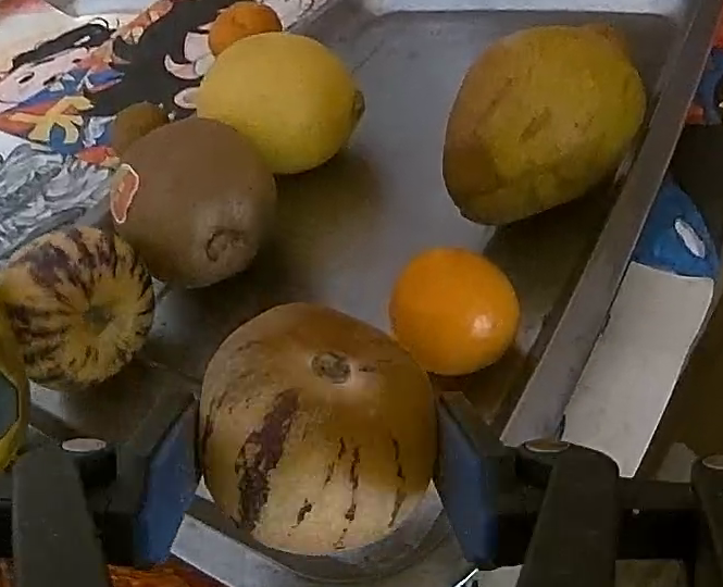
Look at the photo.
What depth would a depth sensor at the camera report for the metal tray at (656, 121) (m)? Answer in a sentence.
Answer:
The camera's distance to the metal tray at (656, 121) comes out to 0.249 m.
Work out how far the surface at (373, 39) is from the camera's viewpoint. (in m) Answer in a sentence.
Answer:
The surface at (373, 39) is at a depth of 0.379 m.
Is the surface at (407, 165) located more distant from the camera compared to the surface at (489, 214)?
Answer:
yes
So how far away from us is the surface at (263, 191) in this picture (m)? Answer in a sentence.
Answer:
The camera's distance to the surface at (263, 191) comes out to 0.260 m.
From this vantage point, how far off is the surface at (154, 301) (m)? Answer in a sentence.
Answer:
The surface at (154, 301) appears at a camera distance of 0.253 m.
